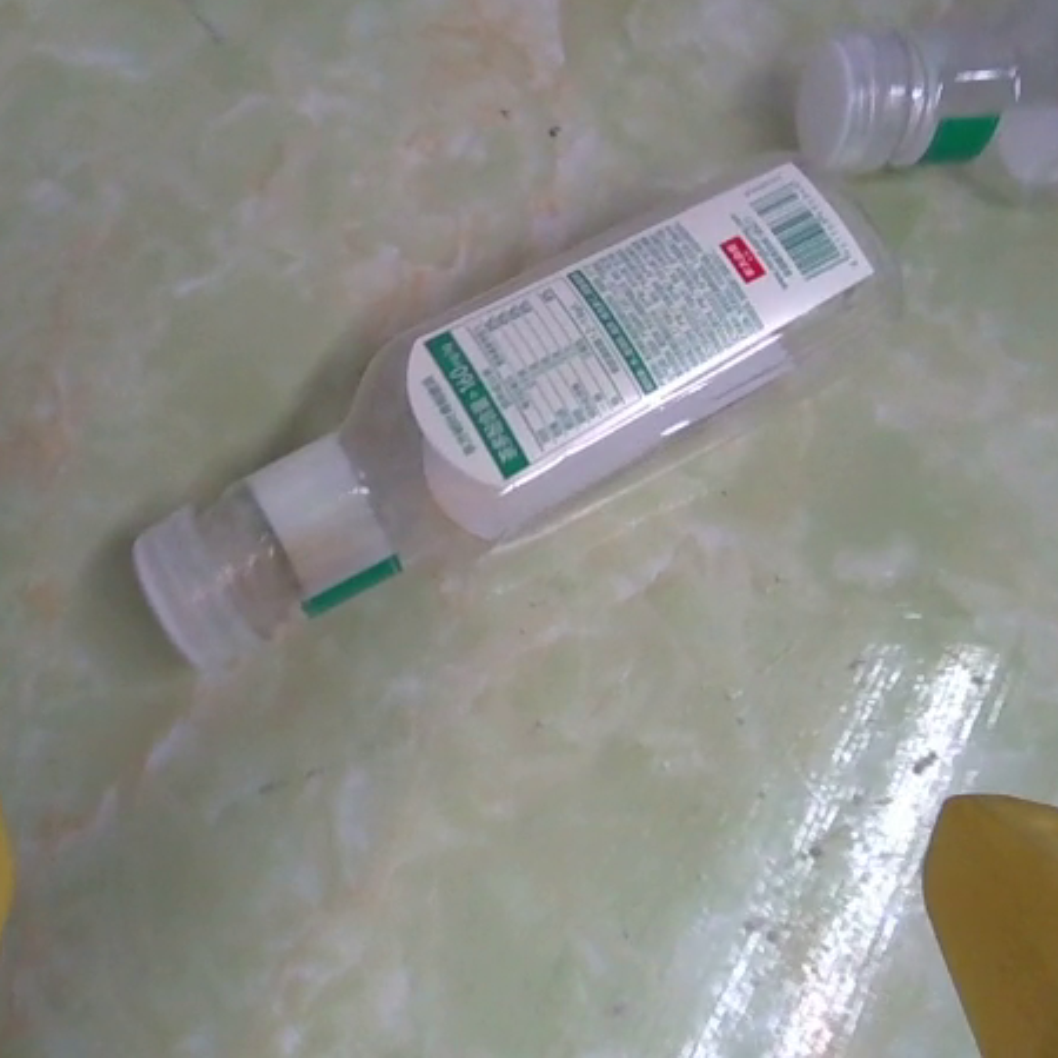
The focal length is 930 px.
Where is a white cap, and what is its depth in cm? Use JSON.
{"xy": [868, 83], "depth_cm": 26.8}
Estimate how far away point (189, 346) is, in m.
0.291
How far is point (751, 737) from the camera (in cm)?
25.7
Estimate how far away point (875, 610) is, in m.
0.268
